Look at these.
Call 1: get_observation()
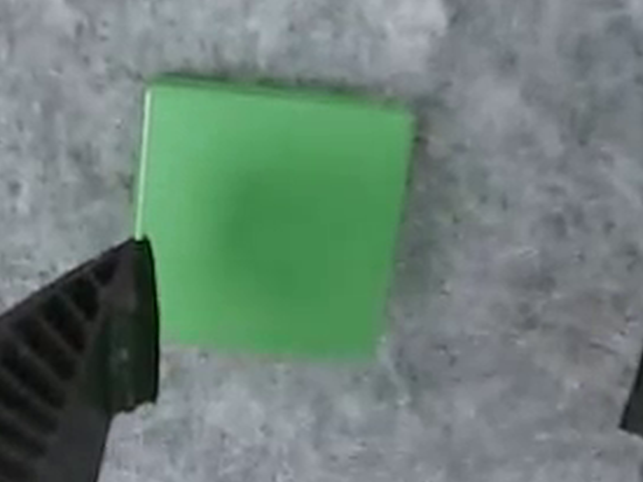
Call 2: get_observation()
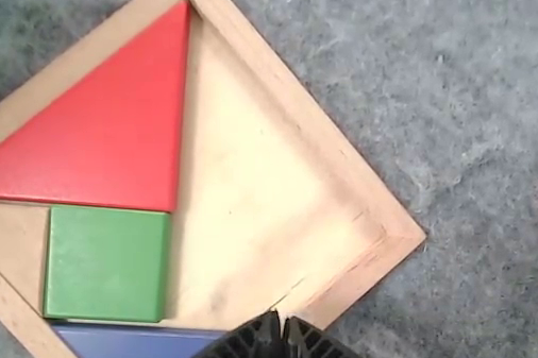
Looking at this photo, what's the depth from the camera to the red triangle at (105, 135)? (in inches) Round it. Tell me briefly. 6 in, roughly.
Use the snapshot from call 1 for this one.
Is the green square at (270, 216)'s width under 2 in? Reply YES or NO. YES
